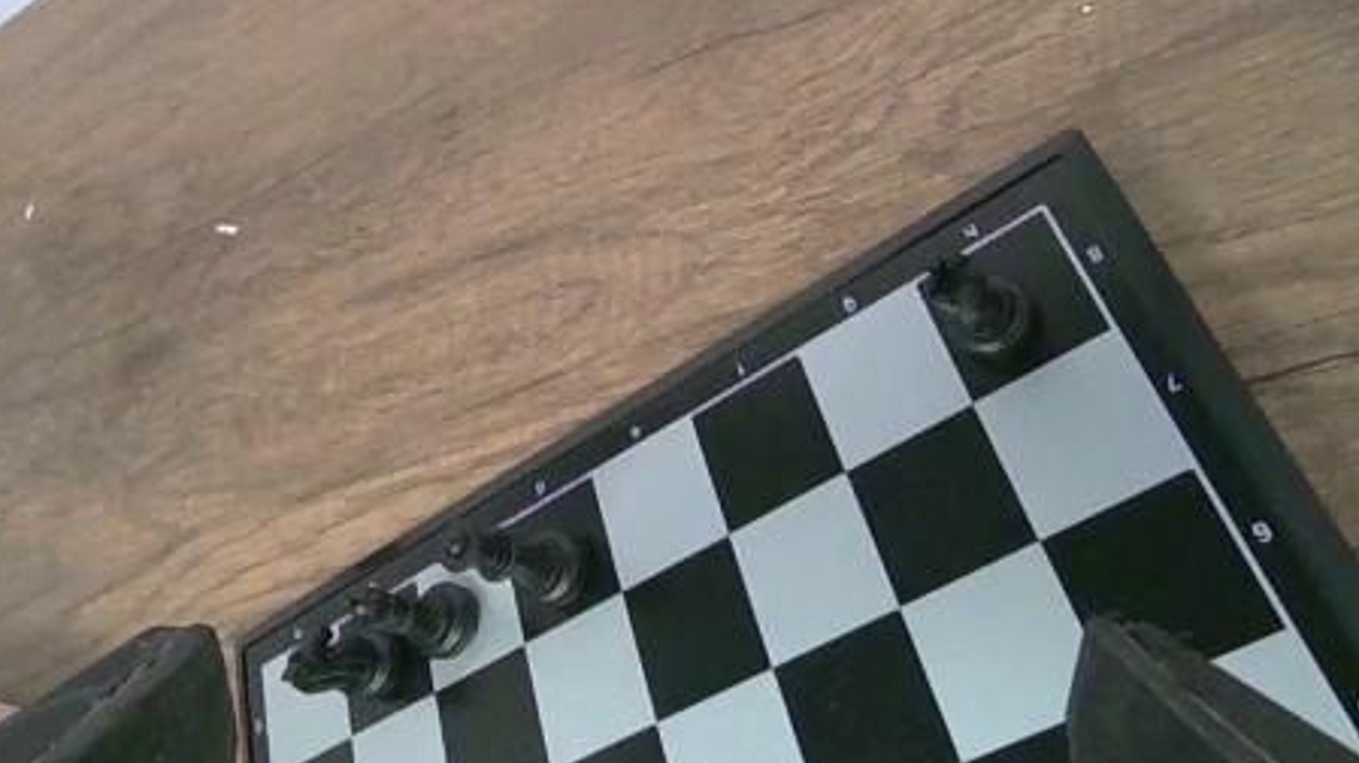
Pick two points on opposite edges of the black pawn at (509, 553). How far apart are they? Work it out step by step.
True size ≈ 3.3 cm
Opposite edges: (452, 534), (581, 577)
Size in the image = sqrt((581 - 452)^2 + (577 - 534)^2) = 136 px
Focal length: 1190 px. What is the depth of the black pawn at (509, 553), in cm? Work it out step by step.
Depth = focal length * true size / size in the image = 1190 * 3.3 / 136 = 28.9 cm
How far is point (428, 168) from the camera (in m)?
0.41
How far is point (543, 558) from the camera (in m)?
0.28
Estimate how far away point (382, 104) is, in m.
0.44
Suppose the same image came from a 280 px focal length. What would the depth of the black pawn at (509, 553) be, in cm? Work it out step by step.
Depth = focal length * true size / size in the image = 280 * 3.3 / 136 = 6.8 cm
